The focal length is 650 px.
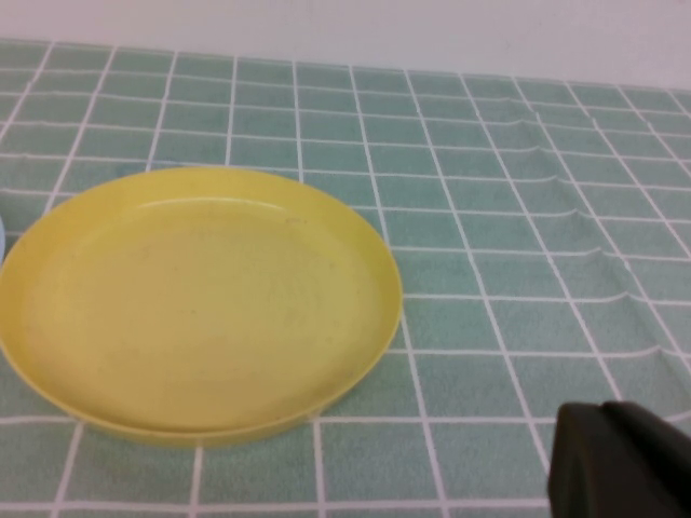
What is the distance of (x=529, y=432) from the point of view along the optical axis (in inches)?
11.49

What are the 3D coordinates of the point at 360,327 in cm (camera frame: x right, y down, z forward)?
(1.2, 3.0, 32.3)

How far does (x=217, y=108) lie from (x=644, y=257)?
30.4 centimetres

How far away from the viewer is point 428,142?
47.8 centimetres

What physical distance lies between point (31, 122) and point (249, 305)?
0.220 meters

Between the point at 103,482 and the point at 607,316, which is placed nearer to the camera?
the point at 103,482

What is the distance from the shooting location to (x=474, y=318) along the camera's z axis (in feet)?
1.123

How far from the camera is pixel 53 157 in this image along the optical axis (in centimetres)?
40.6

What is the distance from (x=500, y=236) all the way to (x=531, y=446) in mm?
150

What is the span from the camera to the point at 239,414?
10.92 inches

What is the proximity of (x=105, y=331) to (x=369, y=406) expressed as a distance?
12.7 cm

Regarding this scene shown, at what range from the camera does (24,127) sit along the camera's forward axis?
1.396 feet

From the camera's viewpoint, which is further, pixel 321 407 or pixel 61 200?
pixel 61 200

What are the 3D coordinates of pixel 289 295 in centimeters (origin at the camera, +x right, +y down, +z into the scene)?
(-2.4, 1.5, 33.6)

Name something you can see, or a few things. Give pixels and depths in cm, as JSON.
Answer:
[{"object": "yellow plate", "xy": [195, 303], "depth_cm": 32.4}]

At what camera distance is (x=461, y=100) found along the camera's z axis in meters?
0.535

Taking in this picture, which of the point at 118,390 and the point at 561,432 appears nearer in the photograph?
the point at 561,432

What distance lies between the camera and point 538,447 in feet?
0.940
